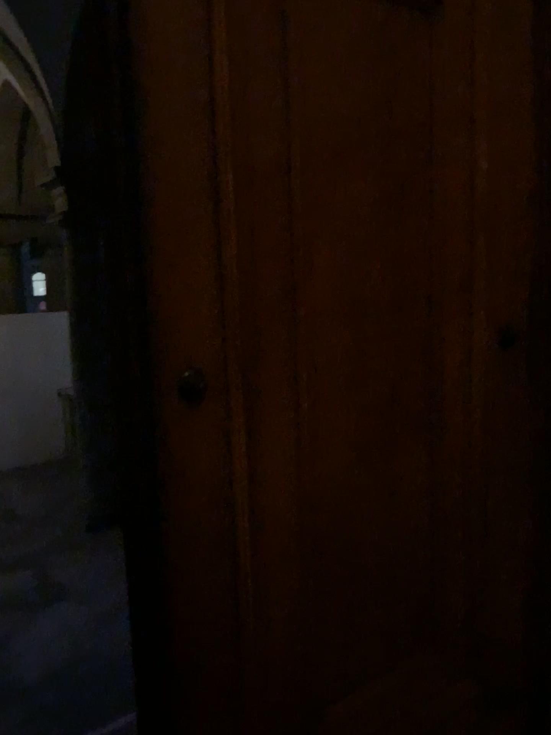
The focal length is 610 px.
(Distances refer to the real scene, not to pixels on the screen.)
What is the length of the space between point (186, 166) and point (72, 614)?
4.30 meters

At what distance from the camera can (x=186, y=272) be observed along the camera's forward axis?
3.63 ft

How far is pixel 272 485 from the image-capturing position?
1.28 meters

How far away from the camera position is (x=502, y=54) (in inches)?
63.3

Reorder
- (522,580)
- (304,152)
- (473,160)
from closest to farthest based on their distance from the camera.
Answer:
(304,152) < (473,160) < (522,580)

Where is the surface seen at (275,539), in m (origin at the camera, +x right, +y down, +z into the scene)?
(0.00, 0.38, 1.30)

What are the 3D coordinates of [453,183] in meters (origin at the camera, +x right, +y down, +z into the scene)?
(0.45, -0.44, 1.55)

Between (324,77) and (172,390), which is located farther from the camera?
(324,77)

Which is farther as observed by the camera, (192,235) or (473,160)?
(473,160)

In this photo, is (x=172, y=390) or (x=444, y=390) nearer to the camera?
(x=172, y=390)

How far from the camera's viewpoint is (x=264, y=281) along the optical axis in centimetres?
123

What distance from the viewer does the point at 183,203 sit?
3.59ft

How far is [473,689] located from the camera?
1.75 metres

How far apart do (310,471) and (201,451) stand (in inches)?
11.7

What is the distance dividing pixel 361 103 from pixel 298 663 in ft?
4.11

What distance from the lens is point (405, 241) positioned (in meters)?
1.47

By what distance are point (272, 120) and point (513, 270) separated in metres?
0.89

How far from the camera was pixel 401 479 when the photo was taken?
5.04 ft

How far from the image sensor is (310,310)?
1.31 meters

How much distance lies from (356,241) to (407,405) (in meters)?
0.43

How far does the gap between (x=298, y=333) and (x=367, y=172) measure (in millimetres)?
410

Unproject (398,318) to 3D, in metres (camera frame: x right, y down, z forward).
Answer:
(0.30, -0.10, 1.48)

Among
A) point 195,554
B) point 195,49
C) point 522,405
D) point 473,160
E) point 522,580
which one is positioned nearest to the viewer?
point 195,49
